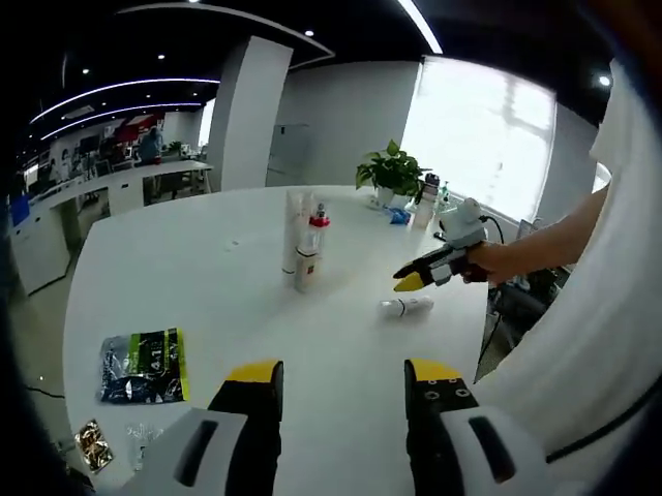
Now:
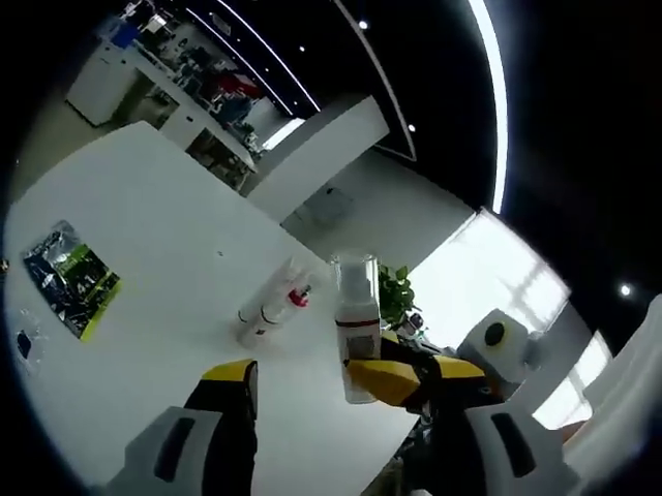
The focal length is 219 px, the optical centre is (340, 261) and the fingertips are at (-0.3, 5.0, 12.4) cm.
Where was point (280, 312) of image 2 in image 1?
[313, 241]
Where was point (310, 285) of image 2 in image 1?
[321, 203]
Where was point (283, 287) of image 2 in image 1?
[300, 221]
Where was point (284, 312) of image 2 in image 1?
[317, 239]
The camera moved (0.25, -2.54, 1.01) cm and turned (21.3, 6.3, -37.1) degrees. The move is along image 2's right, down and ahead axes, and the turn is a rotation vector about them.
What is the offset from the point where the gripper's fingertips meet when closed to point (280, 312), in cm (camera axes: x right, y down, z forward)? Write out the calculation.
Same point in image 1: (313, 241)
Lens distortion: too large to triangulate
Depth ≈ 33.9 cm
Right of the camera ≈ -9.7 cm
Down from the camera ≈ 8.2 cm
Offset = (right, down, depth) - fingertips = (-9.7, 8.2, 33.9) - (-0.3, 5.0, 12.4) = (-9.4, 3.2, 21.5) cm
Between the fingers? no
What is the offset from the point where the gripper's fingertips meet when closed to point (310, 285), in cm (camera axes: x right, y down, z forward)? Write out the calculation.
Same point in image 1: (321, 203)
Lens distortion: too large to triangulate
Depth ≈ 38.9 cm
Right of the camera = (x - centre x) * depth / focal length = (310 - 340) * 38.9 / 219 = -5.3 cm
Down from the camera = (y - centre y) * depth / focal length = (285 - 261) * 38.9 / 219 = 4.3 cm
Offset = (right, down, depth) - fingertips = (-5.3, 4.3, 38.9) - (-0.3, 5.0, 12.4) = (-5.0, -0.7, 26.5) cm
Between the fingers? no
